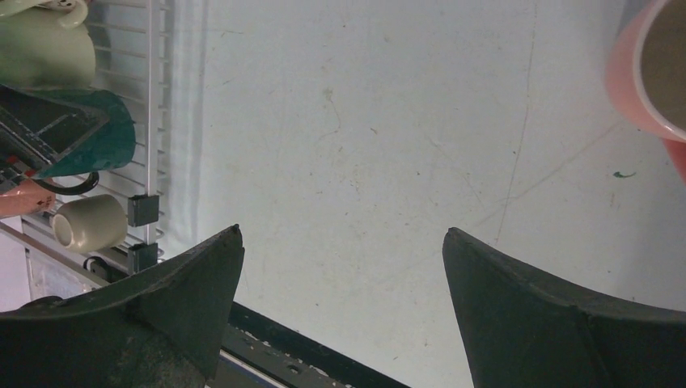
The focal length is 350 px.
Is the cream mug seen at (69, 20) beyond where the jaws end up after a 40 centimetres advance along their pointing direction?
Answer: No
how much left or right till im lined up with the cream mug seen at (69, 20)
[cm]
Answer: Maybe 28.4 centimetres left.
